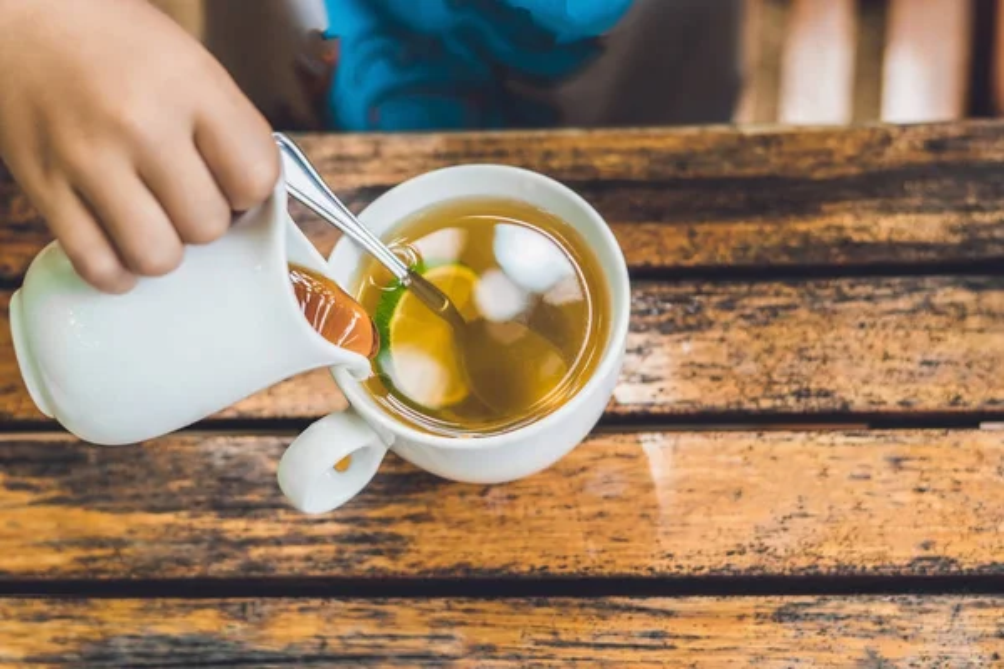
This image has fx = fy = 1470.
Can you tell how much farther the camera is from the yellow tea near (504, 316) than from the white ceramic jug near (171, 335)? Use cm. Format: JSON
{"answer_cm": 10.6}
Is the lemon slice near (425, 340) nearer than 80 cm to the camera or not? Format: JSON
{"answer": true}
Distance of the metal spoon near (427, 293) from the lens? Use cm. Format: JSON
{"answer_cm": 48.6}
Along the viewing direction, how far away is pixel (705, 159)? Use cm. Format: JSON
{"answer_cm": 53.0}
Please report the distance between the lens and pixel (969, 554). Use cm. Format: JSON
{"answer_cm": 48.2}
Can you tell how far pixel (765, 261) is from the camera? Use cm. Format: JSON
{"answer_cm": 51.7}
